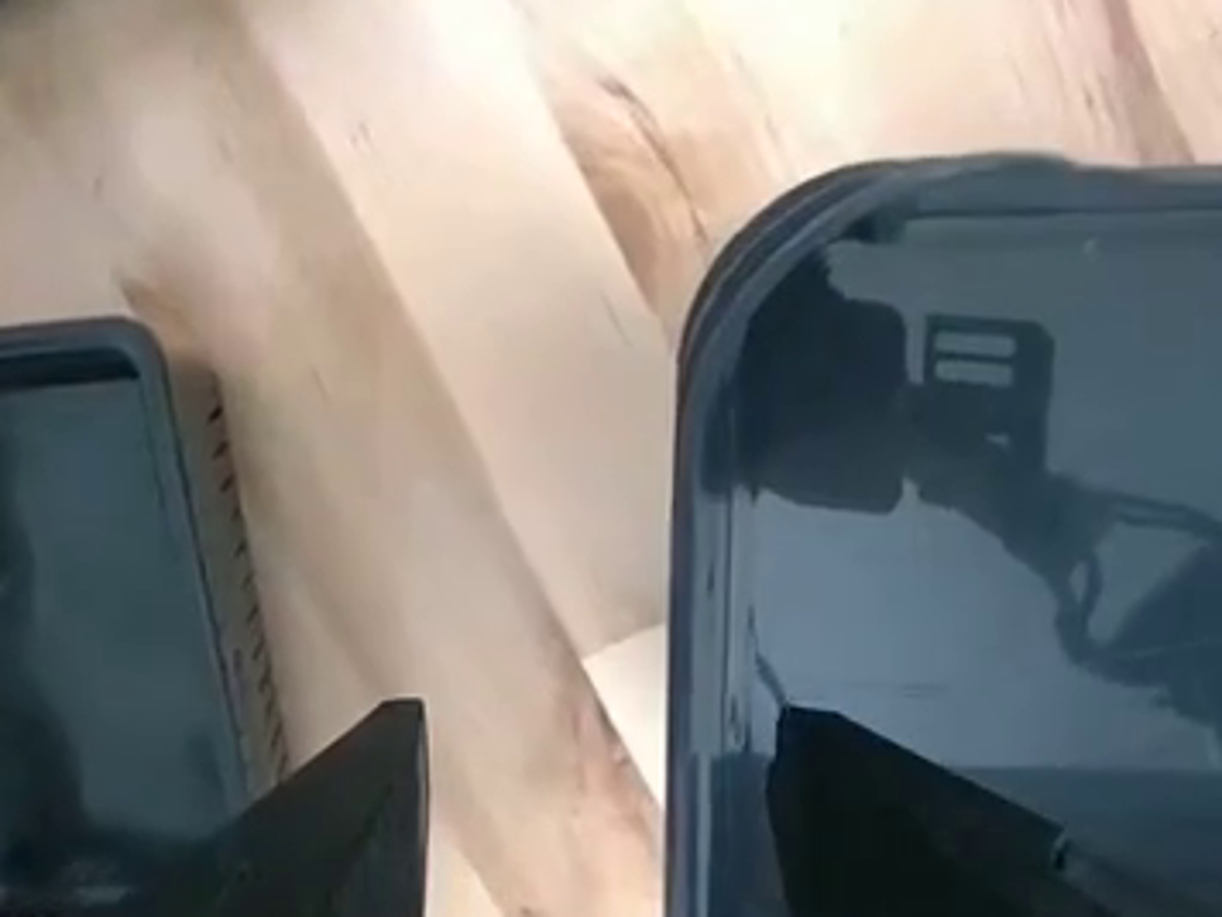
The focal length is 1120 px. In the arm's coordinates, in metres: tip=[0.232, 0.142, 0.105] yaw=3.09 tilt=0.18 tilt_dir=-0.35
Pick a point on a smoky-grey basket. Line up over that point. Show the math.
Smoky-grey basket: at (1134, 616)
Where the gripper would land: (665, 465)
Gap right in the picture ~ 0.088 m
Gap up in the picture ~ -0.022 m
Picture right, in the arm's axes = (cos(yaw), sin(yaw)) = (cos(3.09), sin(3.09)) = (-0.999, 0.052)
Picture up, in the arm's axes = (-sin(yaw), cos(yaw)) = (-0.052, -0.999)
Move = gap right * picture right + gap up * picture up = 0.088 * (-0.999, 0.052) + (-0.022) * (-0.052, -0.999) = (-0.087, 0.027) m
Target = tip + move = (0.232, 0.142) + (-0.087, 0.027) = (0.145, 0.169) m
Distance to move = sqrt((-0.087)**2 + 0.027**2) = 0.091 m
Lined up before the move (within 0.02 m)? 0.091 >= 0.02, so no
